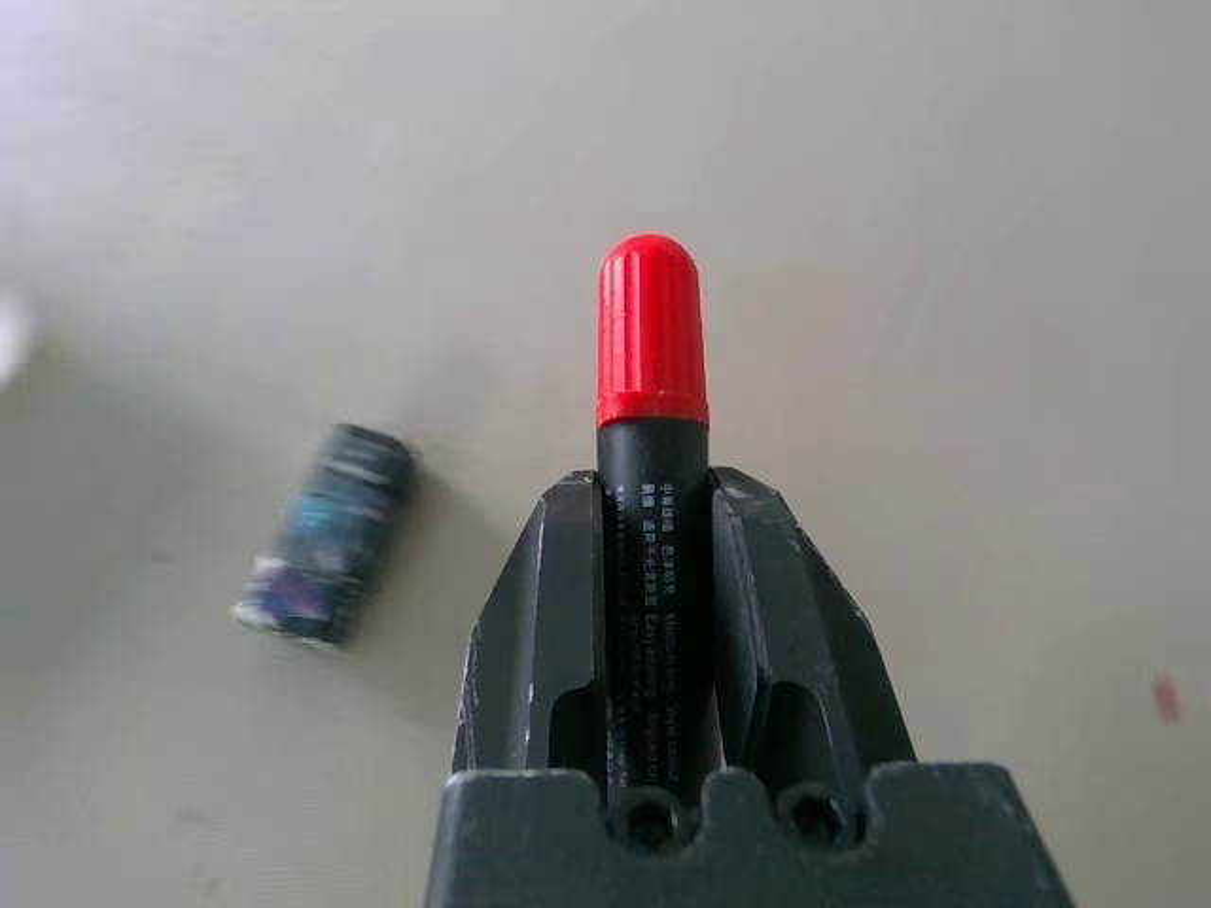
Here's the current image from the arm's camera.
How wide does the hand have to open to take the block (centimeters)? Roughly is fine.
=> 2 cm
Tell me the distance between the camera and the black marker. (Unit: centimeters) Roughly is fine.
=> 11 cm
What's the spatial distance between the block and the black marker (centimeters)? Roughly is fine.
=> 7 cm
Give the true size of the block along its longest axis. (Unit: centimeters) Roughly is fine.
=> 4 cm
